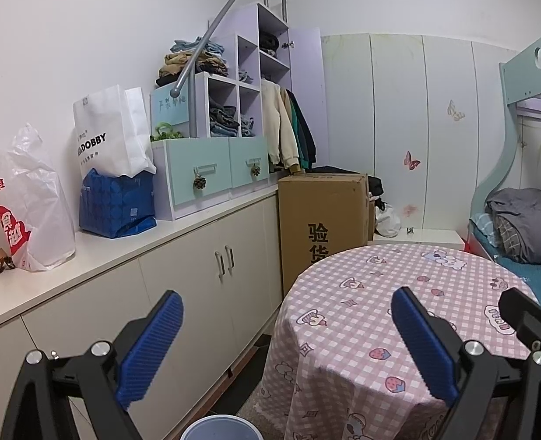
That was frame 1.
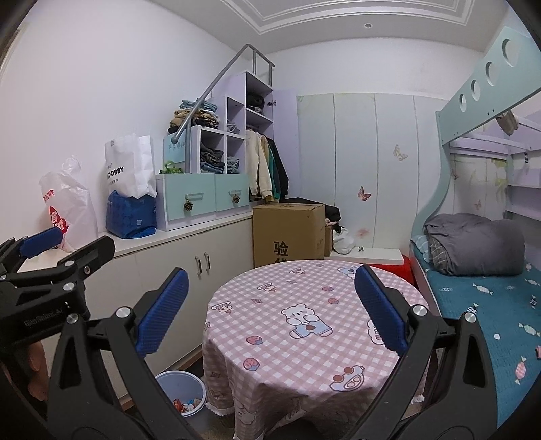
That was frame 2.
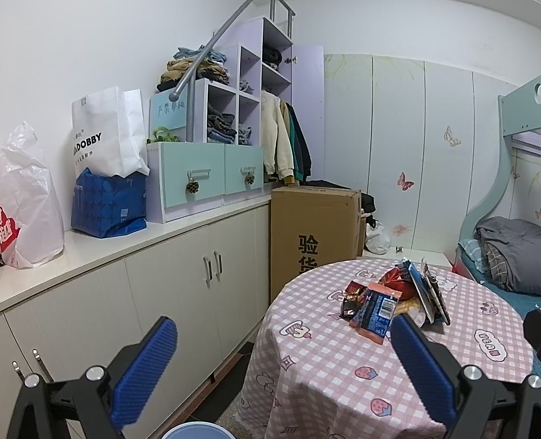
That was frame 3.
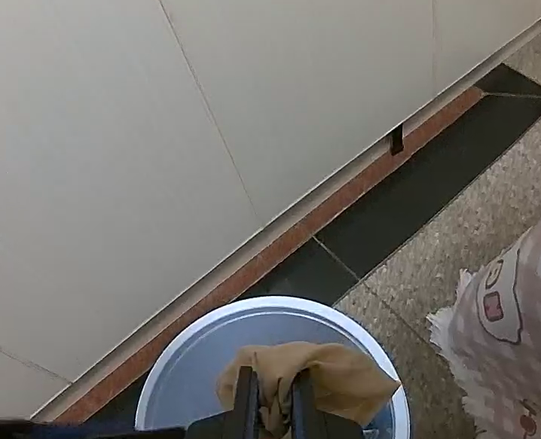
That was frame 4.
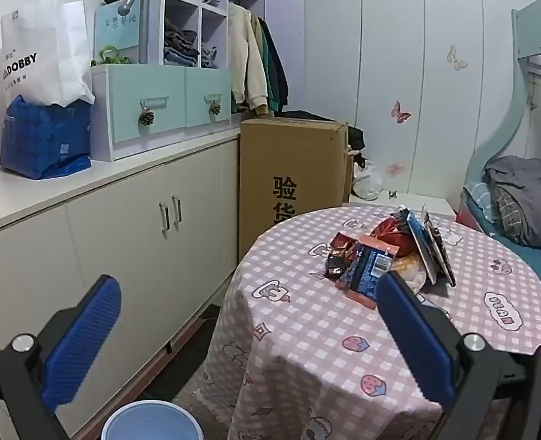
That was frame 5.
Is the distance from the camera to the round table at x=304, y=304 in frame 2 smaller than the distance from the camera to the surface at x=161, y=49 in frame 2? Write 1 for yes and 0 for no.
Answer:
1
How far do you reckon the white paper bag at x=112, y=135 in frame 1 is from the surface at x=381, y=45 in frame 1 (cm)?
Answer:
183 centimetres
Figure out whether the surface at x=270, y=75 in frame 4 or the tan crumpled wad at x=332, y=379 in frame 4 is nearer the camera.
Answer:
the tan crumpled wad at x=332, y=379 in frame 4
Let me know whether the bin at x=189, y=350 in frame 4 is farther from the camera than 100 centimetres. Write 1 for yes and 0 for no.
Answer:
0
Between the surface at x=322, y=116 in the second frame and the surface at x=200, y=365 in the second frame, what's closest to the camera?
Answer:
the surface at x=200, y=365 in the second frame
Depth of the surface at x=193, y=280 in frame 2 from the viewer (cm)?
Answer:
100 centimetres
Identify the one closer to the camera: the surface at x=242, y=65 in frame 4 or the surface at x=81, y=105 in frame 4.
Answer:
the surface at x=81, y=105 in frame 4
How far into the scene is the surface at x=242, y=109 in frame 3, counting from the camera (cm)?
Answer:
146 centimetres
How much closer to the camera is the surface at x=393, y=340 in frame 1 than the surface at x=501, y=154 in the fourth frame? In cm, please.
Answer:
40 centimetres
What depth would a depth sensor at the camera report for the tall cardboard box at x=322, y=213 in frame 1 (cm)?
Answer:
135 centimetres
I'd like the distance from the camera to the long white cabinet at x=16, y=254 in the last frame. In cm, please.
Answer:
48 centimetres
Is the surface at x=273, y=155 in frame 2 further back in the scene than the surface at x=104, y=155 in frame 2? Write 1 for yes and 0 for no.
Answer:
1
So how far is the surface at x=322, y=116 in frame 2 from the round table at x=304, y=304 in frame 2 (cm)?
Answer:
181 centimetres
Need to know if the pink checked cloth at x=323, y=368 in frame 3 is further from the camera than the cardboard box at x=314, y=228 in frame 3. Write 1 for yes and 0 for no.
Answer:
0
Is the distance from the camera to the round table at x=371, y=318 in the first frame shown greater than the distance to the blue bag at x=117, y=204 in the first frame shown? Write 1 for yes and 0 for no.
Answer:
0
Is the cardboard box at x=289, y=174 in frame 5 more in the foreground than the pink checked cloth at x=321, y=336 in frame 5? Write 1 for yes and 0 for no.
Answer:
0
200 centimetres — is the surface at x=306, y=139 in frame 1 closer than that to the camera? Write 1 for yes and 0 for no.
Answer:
1
